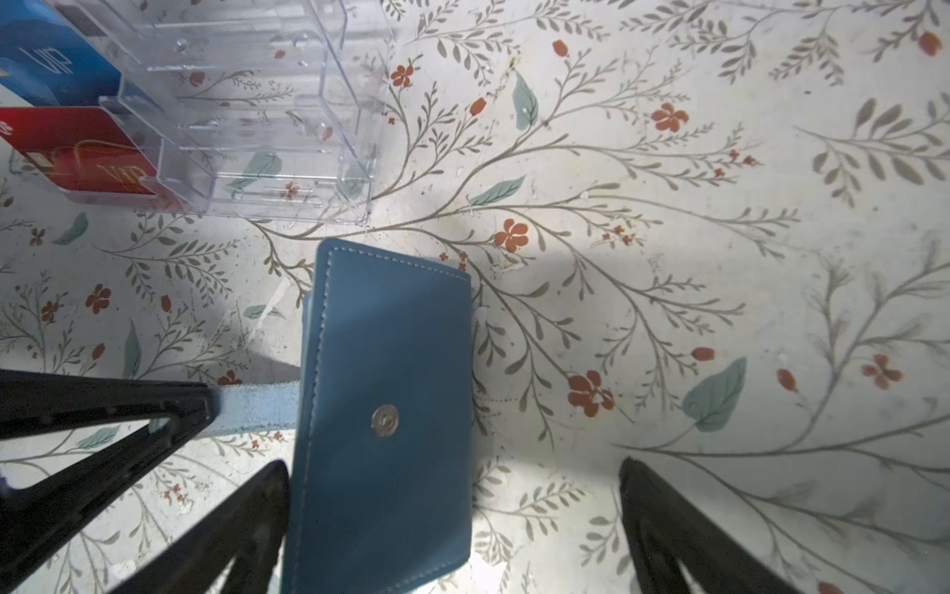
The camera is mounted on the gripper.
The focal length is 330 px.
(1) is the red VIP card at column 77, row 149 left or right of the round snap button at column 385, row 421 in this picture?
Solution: left
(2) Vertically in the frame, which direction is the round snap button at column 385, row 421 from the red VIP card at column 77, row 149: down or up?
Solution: down
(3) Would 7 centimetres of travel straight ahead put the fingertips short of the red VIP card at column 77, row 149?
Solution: Yes
